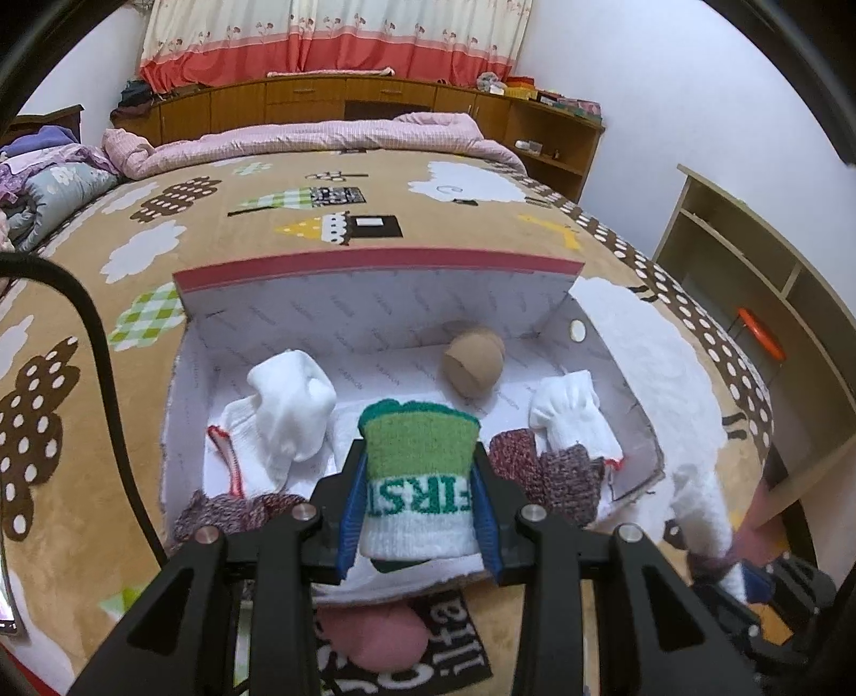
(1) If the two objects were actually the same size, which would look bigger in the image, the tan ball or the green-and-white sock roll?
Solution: The green-and-white sock roll
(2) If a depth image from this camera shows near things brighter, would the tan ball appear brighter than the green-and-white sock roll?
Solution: No
